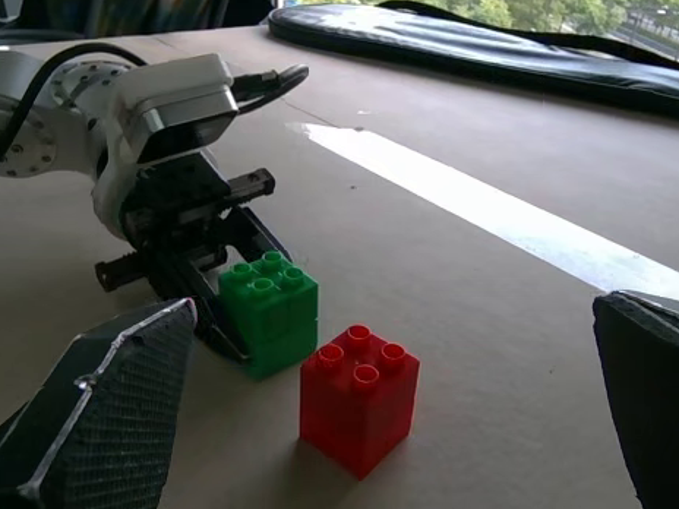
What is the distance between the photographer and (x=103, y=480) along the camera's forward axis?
0.221 ft

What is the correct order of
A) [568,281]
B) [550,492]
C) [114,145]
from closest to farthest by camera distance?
[550,492], [114,145], [568,281]

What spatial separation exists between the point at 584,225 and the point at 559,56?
40.3cm

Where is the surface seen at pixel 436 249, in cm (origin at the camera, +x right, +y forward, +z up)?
(5.7, 34.1, 0.3)

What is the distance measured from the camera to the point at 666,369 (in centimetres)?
7.5

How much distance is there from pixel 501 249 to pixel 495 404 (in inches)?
5.14

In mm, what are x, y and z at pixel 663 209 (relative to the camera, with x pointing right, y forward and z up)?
(226, 400, 31)

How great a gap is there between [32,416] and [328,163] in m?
0.392

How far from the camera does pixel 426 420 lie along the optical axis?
0.744 ft

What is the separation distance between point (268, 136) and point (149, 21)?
0.663 meters

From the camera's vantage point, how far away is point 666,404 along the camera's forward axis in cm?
7.5

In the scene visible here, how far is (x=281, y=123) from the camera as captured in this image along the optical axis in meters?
0.517

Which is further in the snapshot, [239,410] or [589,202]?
[589,202]

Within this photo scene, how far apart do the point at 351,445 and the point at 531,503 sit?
6.4 centimetres

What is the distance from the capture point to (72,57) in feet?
1.056

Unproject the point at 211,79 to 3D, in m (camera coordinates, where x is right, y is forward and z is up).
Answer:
(-0.054, 0.242, 0.073)

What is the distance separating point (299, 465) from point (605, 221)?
0.904 ft

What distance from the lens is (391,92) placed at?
621 millimetres

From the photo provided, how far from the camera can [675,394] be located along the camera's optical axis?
0.073 metres

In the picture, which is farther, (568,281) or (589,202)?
(589,202)

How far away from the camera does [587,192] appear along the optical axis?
1.378 ft

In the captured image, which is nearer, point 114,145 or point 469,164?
point 114,145

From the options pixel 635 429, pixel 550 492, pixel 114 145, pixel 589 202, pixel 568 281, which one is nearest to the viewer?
pixel 635 429
